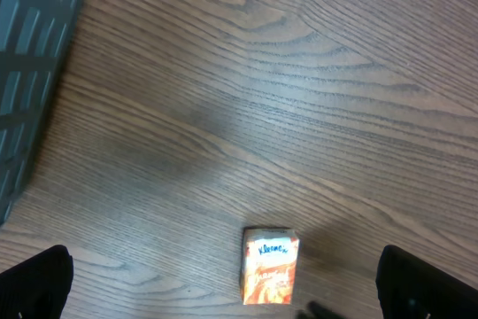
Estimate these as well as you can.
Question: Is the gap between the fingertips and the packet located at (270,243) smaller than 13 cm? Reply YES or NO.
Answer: NO

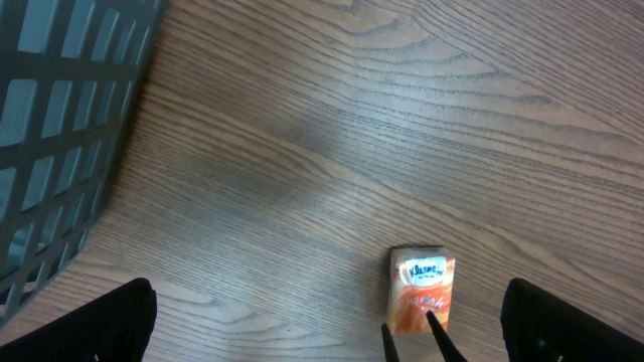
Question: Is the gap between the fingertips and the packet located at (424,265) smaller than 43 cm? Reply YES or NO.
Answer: YES

